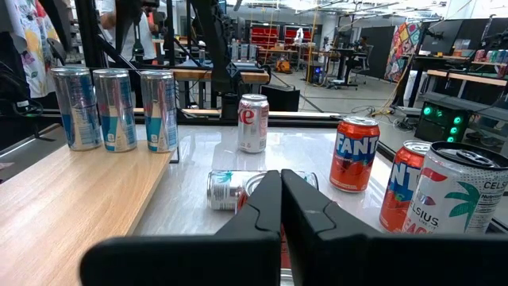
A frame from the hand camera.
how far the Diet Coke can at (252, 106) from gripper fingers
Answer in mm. about 439 mm
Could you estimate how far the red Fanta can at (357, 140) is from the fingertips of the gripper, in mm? about 338 mm
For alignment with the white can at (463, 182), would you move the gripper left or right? right
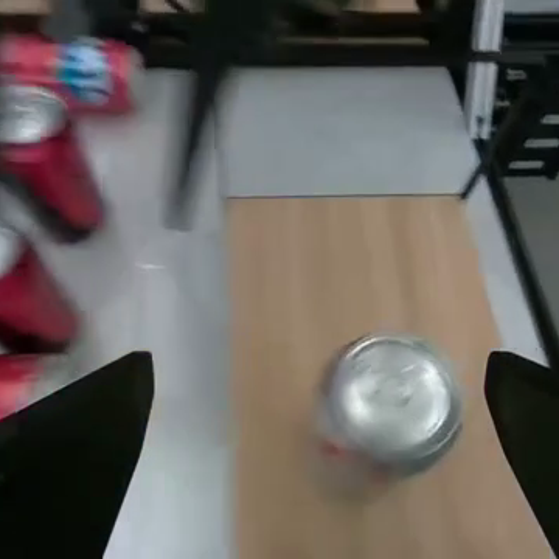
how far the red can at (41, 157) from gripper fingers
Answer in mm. about 299 mm
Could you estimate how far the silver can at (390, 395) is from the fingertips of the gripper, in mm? about 116 mm
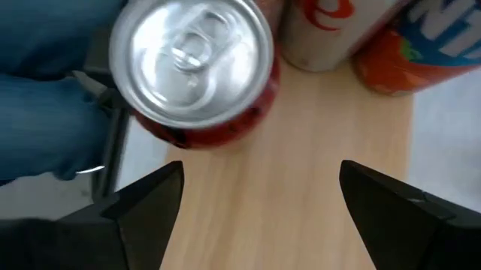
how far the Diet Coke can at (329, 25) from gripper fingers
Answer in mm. about 90 mm
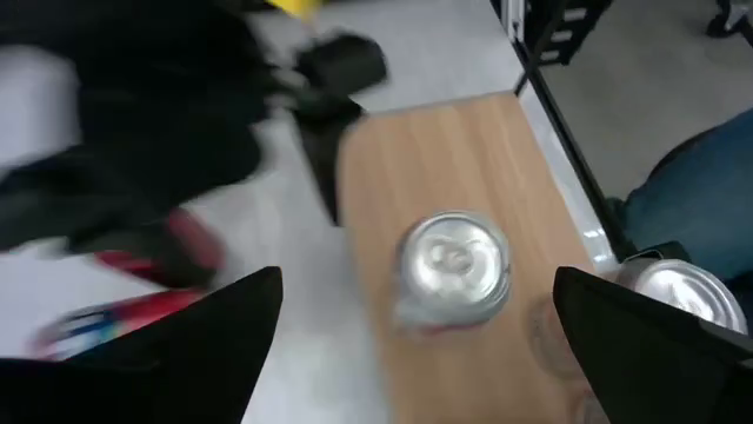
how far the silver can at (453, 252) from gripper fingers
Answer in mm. about 85 mm
